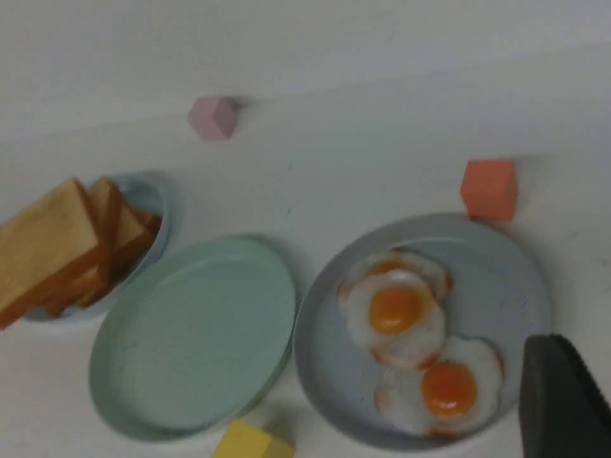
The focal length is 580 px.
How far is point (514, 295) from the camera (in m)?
0.408
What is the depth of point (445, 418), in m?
0.370
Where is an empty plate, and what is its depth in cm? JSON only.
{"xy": [193, 330], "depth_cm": 48.5}
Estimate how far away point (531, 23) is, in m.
0.526
